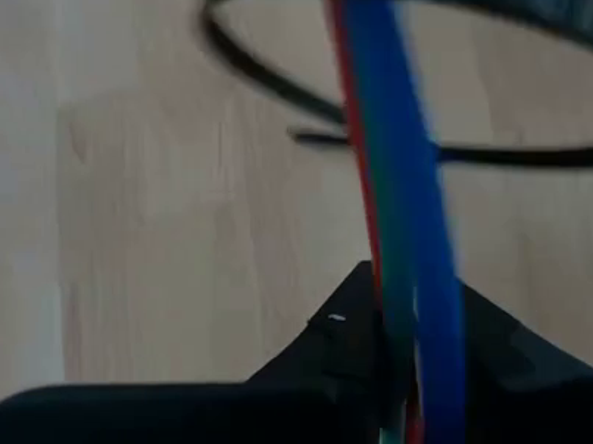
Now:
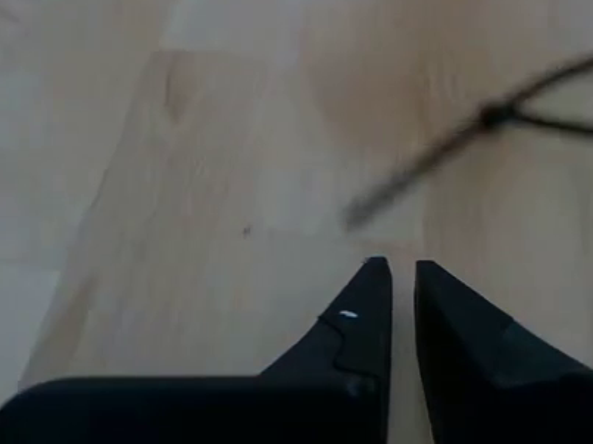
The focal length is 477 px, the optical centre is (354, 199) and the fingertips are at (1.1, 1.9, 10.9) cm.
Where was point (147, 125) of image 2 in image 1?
[70, 170]
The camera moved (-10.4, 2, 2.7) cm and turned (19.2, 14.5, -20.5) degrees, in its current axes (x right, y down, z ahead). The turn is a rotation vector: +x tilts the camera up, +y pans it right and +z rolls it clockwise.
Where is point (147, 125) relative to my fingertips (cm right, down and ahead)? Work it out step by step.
Same point in image 1: (70, 170)
Lens distortion: small
Without the rotation = (70, 170) rotated by (-19.2, -14.5, 20.5) degrees = (-119, 195)
Parallax in x = -119 - 147 = -266 px
Pixels from centre = -119 - 354 = -473 px
Depth = (focal length · move right - pixels from centre · move ahead) / parallax = (477 · (-10.4) - (-473) · 2.7) / (-266) = (-4960.8 - (-1277.1)) / (-266) = -3683.7 / (-266) = 13.8 cm
Right of the camera = (x - centre x) · depth / focal length = (147 - 354) · 13.8 / 477 = -6.0 cm
Down from the camera = (y - centre y) · depth / focal length = (125 - 199) · 13.8 / 477 = -2.1 cm
From the fingertips = (right, down, depth) - fingertips = (-6.0, -2.1, 13.8) - (1.1, 1.9, 10.9) = (-7.1, -4.0, 2.9) cm
Between the fingers? no
